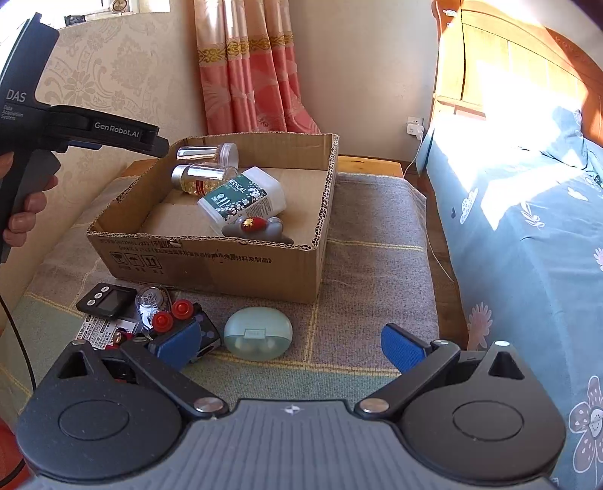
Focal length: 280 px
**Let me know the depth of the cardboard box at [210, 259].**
About 23.7 cm.

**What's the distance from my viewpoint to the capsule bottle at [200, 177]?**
About 35.6 cm.

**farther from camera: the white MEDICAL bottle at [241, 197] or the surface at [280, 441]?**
The white MEDICAL bottle at [241, 197].

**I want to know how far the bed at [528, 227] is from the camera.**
About 48.9 cm.

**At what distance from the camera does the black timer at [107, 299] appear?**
About 26.6 cm.

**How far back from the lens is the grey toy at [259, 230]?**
About 22.5 cm.

